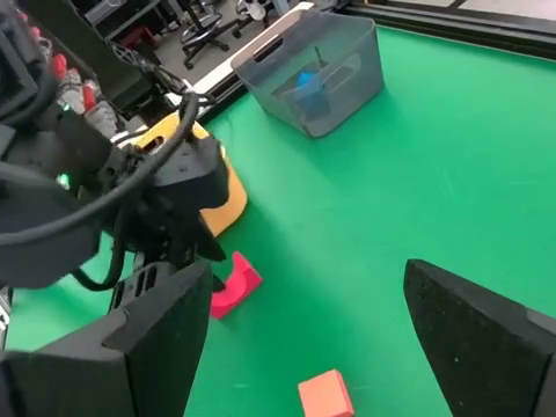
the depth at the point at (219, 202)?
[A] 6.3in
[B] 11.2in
[B]
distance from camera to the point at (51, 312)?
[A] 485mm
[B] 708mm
[A]
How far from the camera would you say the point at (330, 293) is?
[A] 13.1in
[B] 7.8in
[A]
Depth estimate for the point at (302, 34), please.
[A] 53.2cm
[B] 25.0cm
[A]
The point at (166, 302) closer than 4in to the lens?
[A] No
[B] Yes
[B]
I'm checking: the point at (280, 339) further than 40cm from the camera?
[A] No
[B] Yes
[A]
